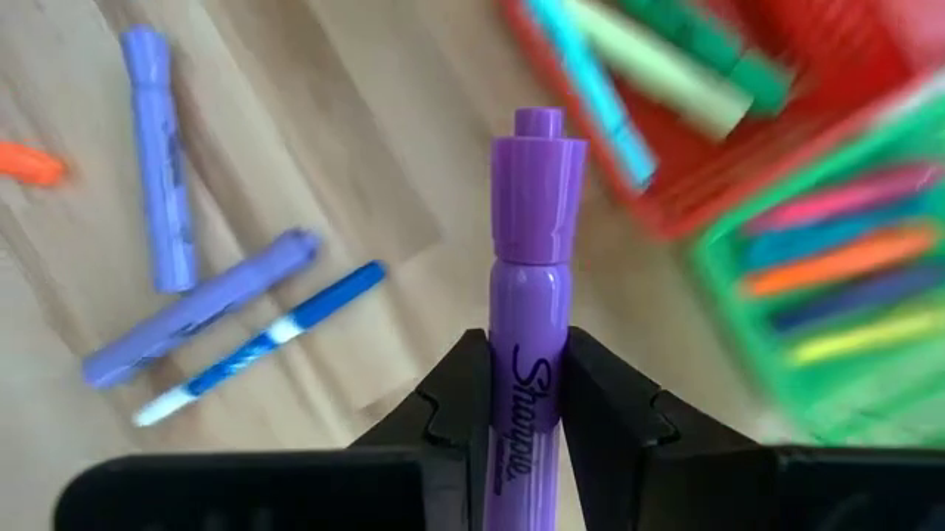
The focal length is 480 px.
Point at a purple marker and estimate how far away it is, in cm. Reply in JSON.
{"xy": [536, 157], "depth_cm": 8.4}
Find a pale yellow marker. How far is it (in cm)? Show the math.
Pixel: (671, 78)
Opposite edges: (635, 85), (664, 41)
Apparent size = sqrt((664 - 635)^2 + (85 - 41)^2) = 53 px
True size ≈ 2.3 cm
Depth = focal length * true size / apparent size = 480 * 2.3 / 53 = 20.8 cm
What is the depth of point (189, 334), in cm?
21.8
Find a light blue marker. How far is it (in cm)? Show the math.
Pixel: (332, 297)
Opposite edges: (137, 426), (382, 266)
Apparent size = sqrt((382 - 137)^2 + (426 - 266)^2) = 293 px
True size ≈ 14.3 cm
Depth = focal length * true size / apparent size = 480 * 14.3 / 293 = 23.4 cm
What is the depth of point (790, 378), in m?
0.216
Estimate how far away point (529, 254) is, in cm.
8.9
